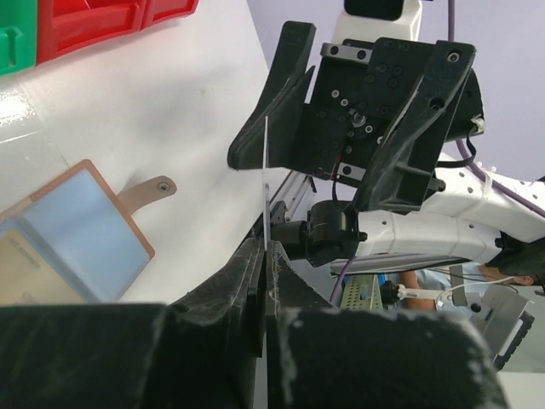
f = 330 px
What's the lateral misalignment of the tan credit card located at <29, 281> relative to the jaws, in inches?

6.0 to the left

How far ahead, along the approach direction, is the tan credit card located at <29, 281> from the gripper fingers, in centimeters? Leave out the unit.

1.2

